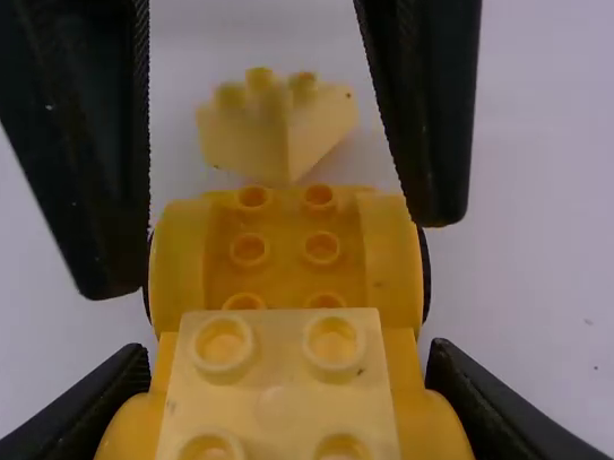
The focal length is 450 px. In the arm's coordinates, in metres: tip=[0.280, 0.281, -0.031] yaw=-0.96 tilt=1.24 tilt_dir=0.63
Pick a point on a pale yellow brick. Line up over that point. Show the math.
Pale yellow brick: at (278, 381)
Where the gripper would land: (286, 366)
Offset right in the image ~ 0.000 m
Offset up in the image ~ -0.016 m
Image right, in the arm's axes = (cos(yaw), sin(yaw)) = (cos(-0.96), sin(-0.96)) = (0.574, -0.819)
Image up, in the arm's axes = (-sin(yaw), cos(yaw)) = (0.819, 0.574)
Move = offset right * image right + offset up * image up = 0.000 * (0.574, -0.819) + (-0.016) * (0.819, 0.574) = (-0.013, -0.009) m
Target = tip + move = (0.280, 0.281) + (-0.013, -0.009) = (0.267, 0.272) m
Distance to move = sqrt((-0.013)**2 + (-0.009)**2) = 0.016 m
Lined up before moving (within 0.02 m)? 0.016 < 0.02, so yes
